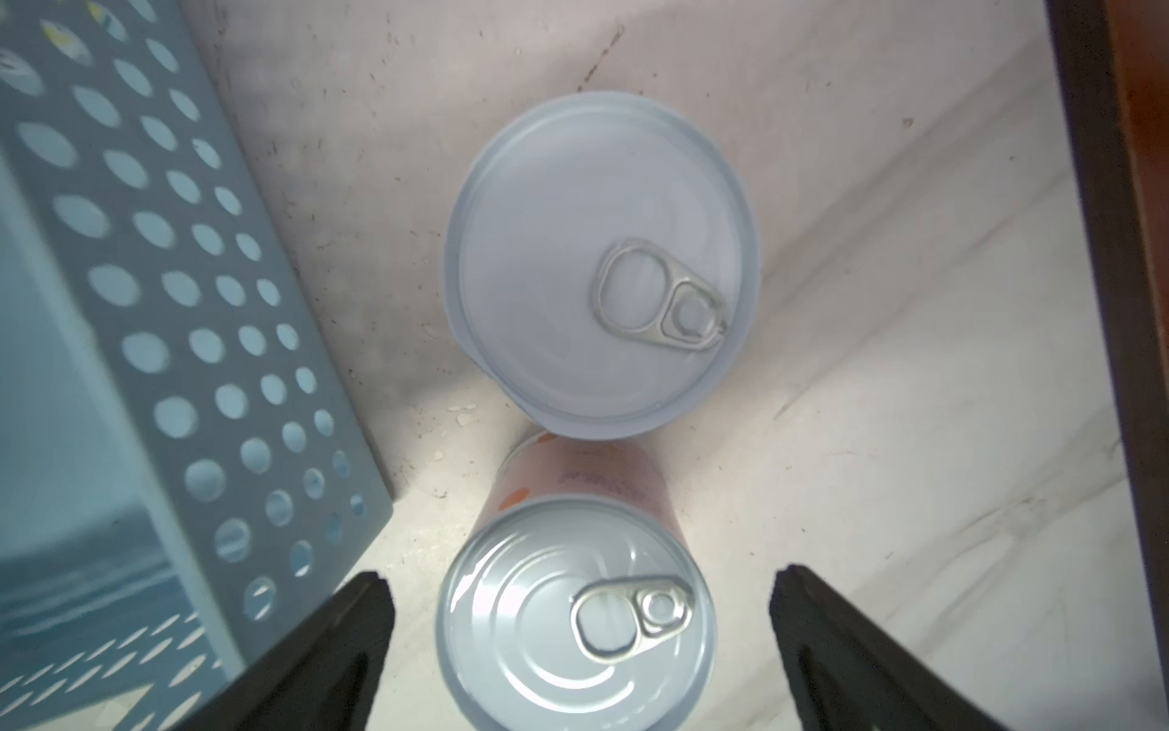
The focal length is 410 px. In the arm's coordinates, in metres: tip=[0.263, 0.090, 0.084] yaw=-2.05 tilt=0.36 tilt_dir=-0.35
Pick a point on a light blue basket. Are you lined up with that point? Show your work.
Light blue basket: at (196, 498)
Where the gripper would land: (582, 556)
Error right in the image ≈ -0.084 m
Error up in the image ≈ 0.021 m
Image right, in the arm's axes = (cos(yaw), sin(yaw)) = (cos(-2.05), sin(-2.05)) = (-0.461, -0.887)
Image up, in the arm's axes = (-sin(yaw), cos(yaw)) = (0.887, -0.461)
Move = error right × image right + error up × image up = -0.084 × (-0.461, -0.887) + 0.021 × (0.887, -0.461) = (0.057, 0.065) m
New position = tip + move = (0.263, 0.090) + (0.057, 0.065) = (0.320, 0.155) m
Length of the move = √(0.057² + 0.065²) = 0.086 m
Lined up (within 0.02 m)? 0.086 ≥ 0.02, so no
